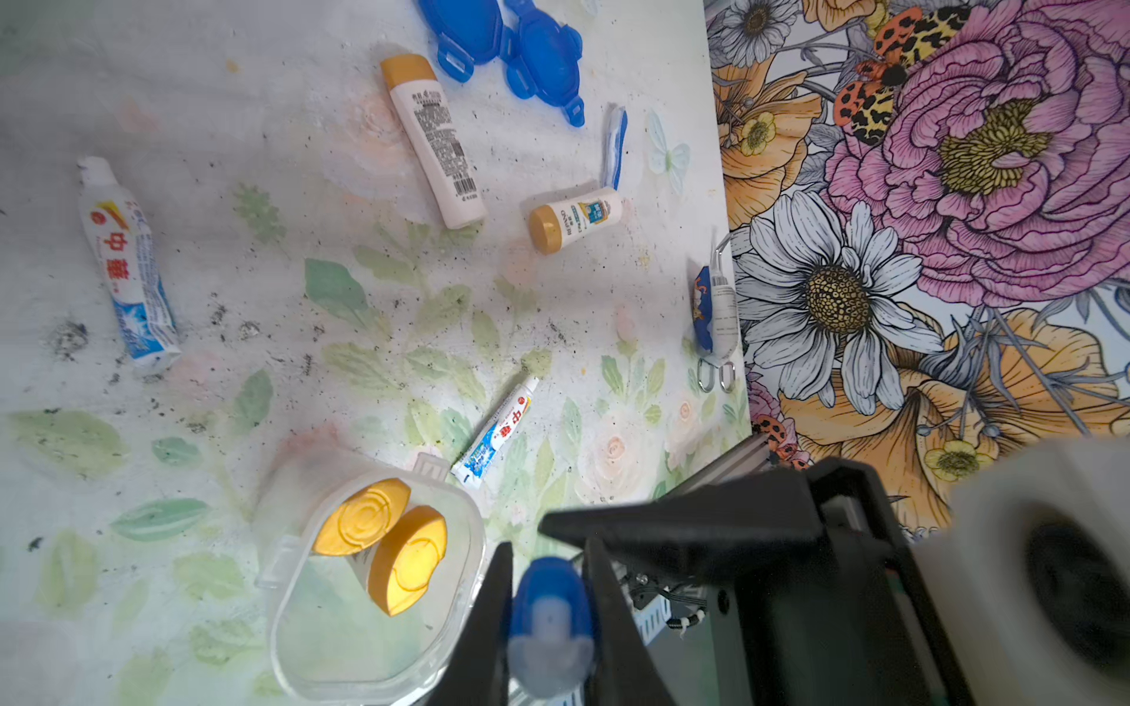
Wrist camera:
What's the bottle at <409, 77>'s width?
1.3 in
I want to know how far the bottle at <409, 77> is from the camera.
11.5 in
